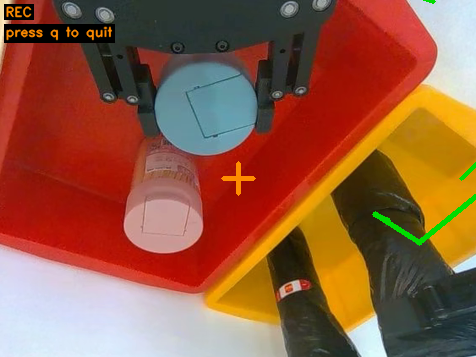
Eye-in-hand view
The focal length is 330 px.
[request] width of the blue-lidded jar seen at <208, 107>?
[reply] About 4.6 centimeters across.
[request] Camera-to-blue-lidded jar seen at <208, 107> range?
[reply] I'd say 14.7 centimeters.
